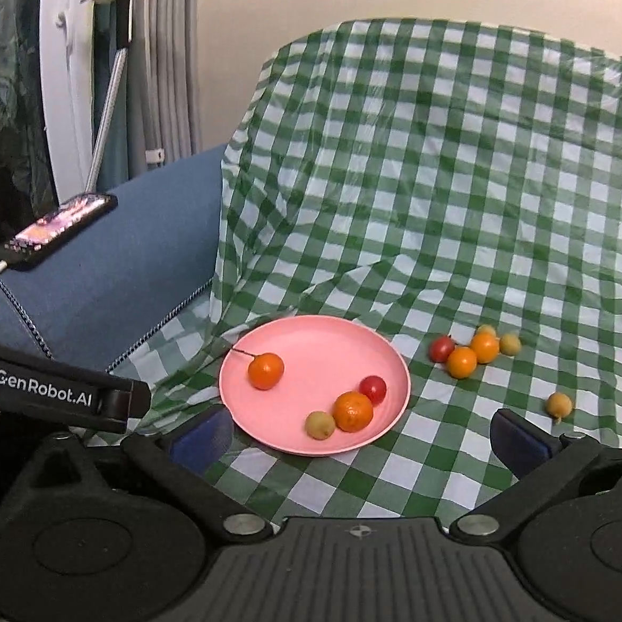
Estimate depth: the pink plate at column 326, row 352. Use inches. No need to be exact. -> 18 in.
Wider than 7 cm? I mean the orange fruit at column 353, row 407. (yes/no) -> No.
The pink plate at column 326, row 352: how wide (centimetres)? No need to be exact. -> 20 cm.
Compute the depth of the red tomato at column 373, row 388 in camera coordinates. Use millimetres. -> 394 mm.
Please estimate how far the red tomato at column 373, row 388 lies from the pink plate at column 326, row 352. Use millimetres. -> 90 mm.
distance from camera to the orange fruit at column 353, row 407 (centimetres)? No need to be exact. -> 37 cm.
